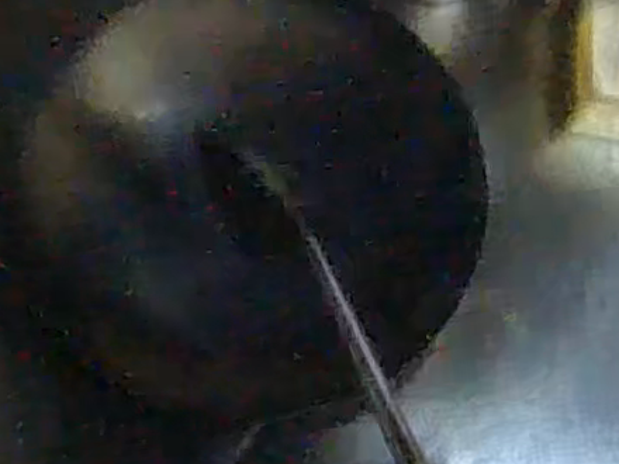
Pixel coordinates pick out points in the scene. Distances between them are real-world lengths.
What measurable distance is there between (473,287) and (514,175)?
100 mm

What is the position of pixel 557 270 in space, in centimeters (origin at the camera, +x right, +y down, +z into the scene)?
(20.5, 3.2, 69.2)

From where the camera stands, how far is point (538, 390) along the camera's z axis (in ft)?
2.201

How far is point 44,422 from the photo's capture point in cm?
76.7

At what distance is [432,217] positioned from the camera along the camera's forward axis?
715 millimetres

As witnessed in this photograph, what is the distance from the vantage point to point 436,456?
65.1 cm

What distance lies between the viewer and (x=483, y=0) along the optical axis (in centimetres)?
76.3

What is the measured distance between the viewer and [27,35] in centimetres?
74.9

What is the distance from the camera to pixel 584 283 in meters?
0.691

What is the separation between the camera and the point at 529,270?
693 millimetres

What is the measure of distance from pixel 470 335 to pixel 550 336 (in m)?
0.067

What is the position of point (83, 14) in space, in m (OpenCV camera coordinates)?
(-0.190, -0.183, 0.765)

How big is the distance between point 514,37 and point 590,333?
26.9 centimetres

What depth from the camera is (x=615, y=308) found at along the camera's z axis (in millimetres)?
689

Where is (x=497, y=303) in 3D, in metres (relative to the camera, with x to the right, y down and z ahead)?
(0.154, 0.058, 0.686)
